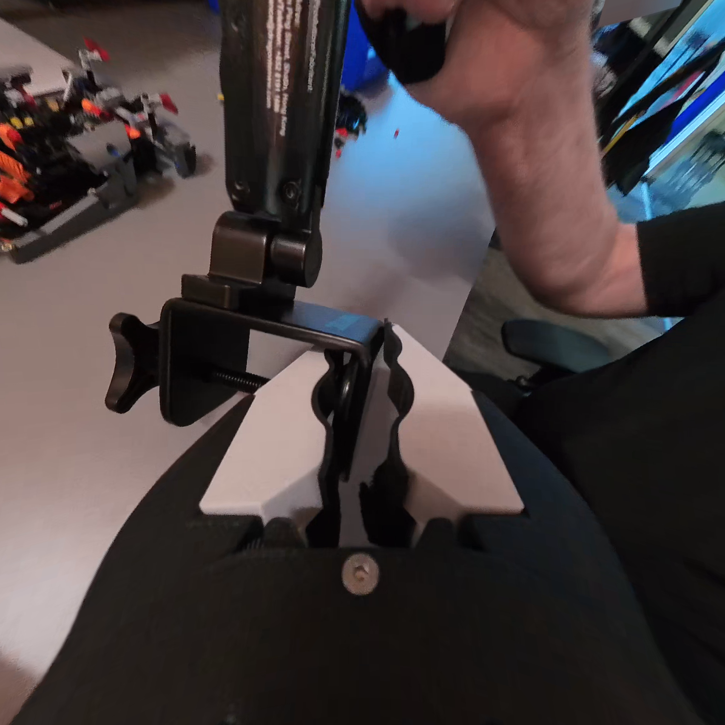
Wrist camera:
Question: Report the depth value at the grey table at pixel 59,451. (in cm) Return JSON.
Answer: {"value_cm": 17.0}

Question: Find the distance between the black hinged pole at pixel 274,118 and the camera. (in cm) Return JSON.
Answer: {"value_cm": 9.5}

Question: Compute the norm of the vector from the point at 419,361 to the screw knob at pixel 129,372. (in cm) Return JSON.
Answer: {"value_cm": 11.7}

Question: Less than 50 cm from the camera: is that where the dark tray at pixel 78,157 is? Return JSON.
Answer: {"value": true}

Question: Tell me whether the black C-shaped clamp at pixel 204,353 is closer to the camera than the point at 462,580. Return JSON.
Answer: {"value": false}

